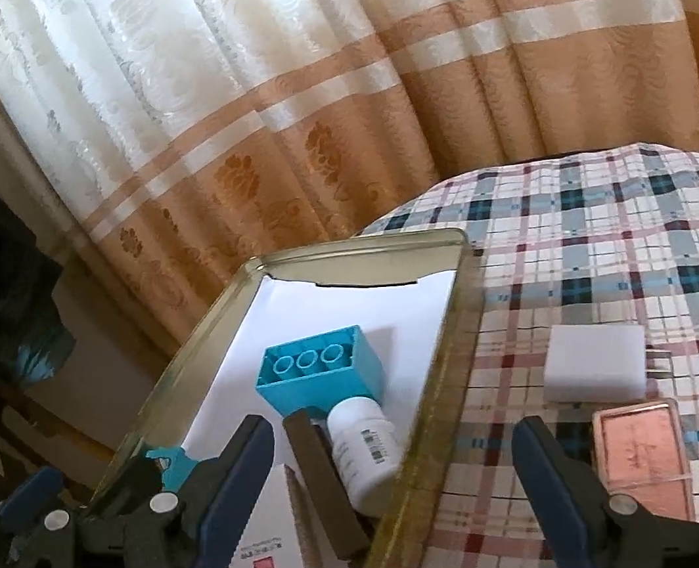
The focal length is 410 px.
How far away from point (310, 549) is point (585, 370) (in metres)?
0.15

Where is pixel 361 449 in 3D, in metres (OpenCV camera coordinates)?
(0.004, 0.072, 0.166)

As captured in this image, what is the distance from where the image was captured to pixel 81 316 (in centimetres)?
113.0

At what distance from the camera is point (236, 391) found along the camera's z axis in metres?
0.28

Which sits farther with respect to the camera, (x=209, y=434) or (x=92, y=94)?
(x=92, y=94)

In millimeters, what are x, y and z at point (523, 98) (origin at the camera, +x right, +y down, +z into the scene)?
(176, -200, 364)

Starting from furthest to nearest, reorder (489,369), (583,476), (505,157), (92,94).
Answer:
(92,94) → (505,157) → (489,369) → (583,476)

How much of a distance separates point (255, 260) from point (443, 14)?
0.31m

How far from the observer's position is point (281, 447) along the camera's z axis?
229mm

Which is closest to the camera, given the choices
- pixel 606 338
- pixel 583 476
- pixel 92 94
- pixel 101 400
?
pixel 583 476

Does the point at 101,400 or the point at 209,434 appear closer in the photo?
the point at 209,434

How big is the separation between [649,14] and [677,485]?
1.209ft

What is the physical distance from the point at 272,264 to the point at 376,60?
252 mm

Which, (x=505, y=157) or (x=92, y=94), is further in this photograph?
(x=92, y=94)

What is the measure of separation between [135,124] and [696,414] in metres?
0.80

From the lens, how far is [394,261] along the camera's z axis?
0.29 m

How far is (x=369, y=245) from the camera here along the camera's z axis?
0.29m

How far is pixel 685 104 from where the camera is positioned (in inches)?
9.99

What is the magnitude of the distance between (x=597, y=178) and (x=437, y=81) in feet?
0.68

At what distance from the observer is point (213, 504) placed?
7.4 centimetres

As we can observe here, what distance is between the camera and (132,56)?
472 millimetres

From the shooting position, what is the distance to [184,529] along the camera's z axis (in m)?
0.07

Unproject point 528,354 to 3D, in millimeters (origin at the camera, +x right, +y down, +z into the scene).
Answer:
(103, 40, 214)
